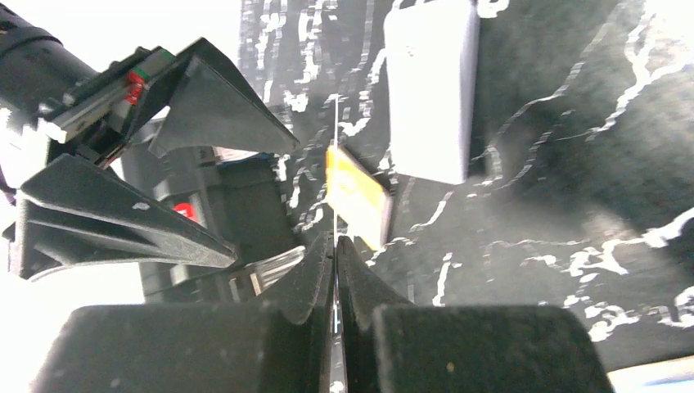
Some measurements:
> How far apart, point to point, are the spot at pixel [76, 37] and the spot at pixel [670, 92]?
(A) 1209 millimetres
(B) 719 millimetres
B
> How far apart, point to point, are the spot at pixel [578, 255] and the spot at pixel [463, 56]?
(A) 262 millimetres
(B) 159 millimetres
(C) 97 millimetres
C
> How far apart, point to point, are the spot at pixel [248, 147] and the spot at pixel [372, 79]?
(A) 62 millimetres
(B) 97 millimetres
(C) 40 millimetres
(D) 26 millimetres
B
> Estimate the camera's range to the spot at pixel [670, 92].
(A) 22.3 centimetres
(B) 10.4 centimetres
B
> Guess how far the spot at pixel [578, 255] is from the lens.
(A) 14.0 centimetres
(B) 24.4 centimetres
A
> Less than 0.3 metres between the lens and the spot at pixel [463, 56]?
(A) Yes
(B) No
A
